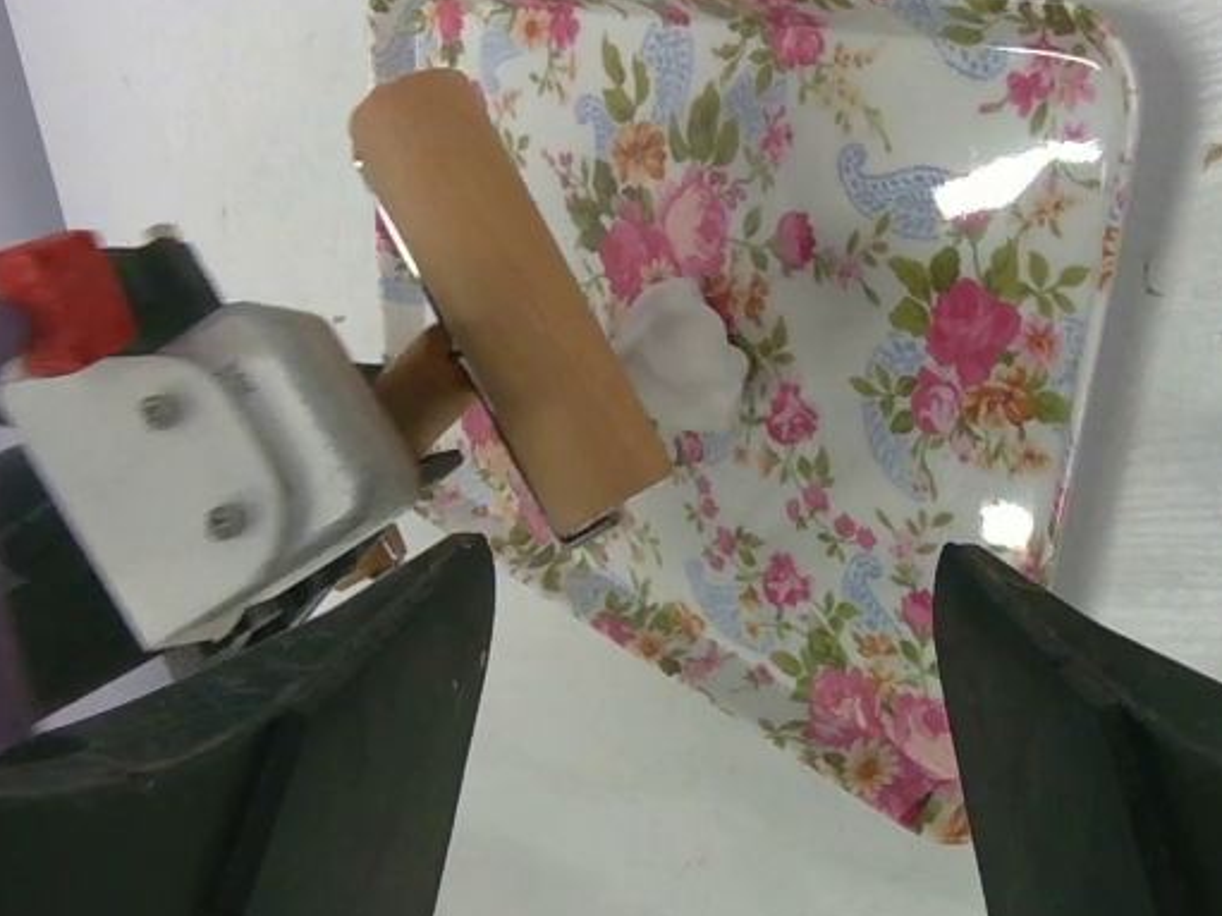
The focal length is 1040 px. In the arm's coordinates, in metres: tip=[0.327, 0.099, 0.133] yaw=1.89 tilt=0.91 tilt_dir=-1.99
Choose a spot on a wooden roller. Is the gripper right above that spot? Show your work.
Wooden roller: pixel (579, 436)
Spot straight below the gripper: (1089, 393)
Gap right in the picture ≈ -0.080 m
Gap up in the picture ≈ -0.009 m
Picture right, in the arm's axes = (cos(yaw), sin(yaw)) = (cos(1.89), sin(1.89)) = (-0.314, 0.949)
Picture up, in the arm's axes = (-sin(yaw), cos(yaw)) = (-0.949, -0.314)
Move = gap right · picture right + gap up · picture up = -0.080 · (-0.314, 0.949) + (-0.009) · (-0.949, -0.314) = (0.034, -0.073) m
New position = tip + move = (0.327, 0.099) + (0.034, -0.073) = (0.361, 0.026) m
Distance to move = √(0.034² + (-0.073)²) = 0.081 m
Lined up (within 0.02 m)? 0.081 ≥ 0.02, so no
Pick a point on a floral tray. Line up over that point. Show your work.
Floral tray: pixel (840, 149)
Spot straight below the gripper: (1089, 393)
Gap right in the picture ≈ -0.073 m
Gap up in the picture ≈ 0.050 m
Picture right, in the arm's axes = (cos(yaw), sin(yaw)) = (cos(1.89), sin(1.89)) = (-0.314, 0.949)
Picture up, in the arm's axes = (-sin(yaw), cos(yaw)) = (-0.949, -0.314)
Move = gap right · picture right + gap up · picture up = -0.073 · (-0.314, 0.949) + 0.050 · (-0.949, -0.314) = (-0.025, -0.085) m
New position = tip + move = (0.327, 0.099) + (-0.025, -0.085) = (0.302, 0.014) m
Distance to move = √((-0.025)² + (-0.085)²) = 0.089 m
Already lined up (within 0.02 m)? 0.089 ≥ 0.02, so no
